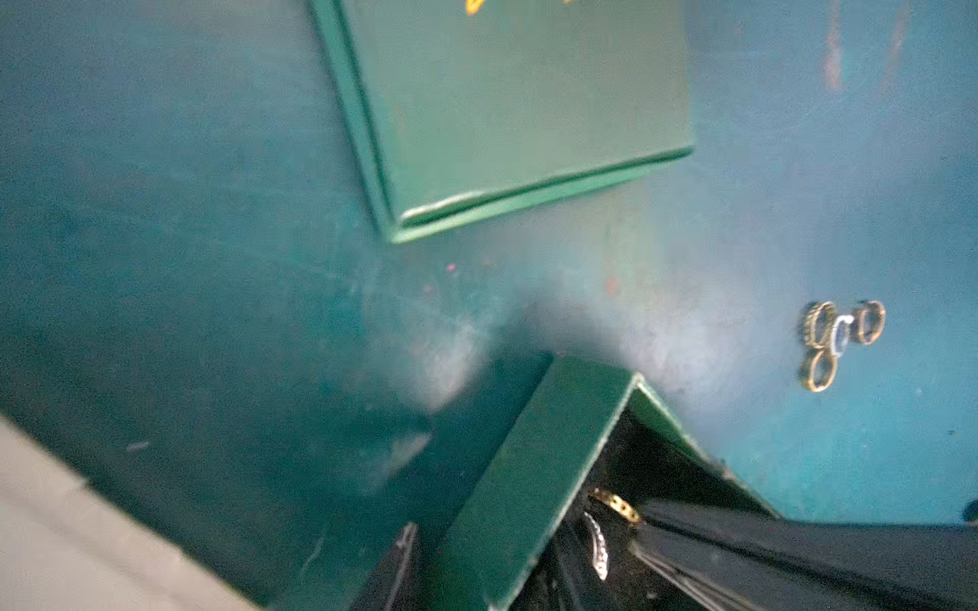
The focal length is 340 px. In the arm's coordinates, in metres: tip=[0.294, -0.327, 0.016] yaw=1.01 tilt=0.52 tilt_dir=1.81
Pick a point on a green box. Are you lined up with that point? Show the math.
Green box: at (514, 105)
Where the gripper would land: (484, 517)
Gap right in the image ≈ 0.000 m
Gap up in the image ≈ 0.093 m
Image right, in the arm's axes = (cos(yaw), sin(yaw)) = (cos(1.01), sin(1.01)) = (0.532, 0.847)
Image up, in the arm's axes = (-sin(yaw), cos(yaw)) = (-0.847, 0.532)
Move = gap right · image right + gap up · image up = 0.000 · (0.532, 0.847) + 0.093 · (-0.847, 0.532) = (-0.079, 0.049) m
New position = tip + move = (0.294, -0.327) + (-0.079, 0.049) = (0.215, -0.278) m
Distance to move = √((-0.079)² + 0.049²) = 0.093 m
Lined up (within 0.02 m)? 0.093 ≥ 0.02, so no
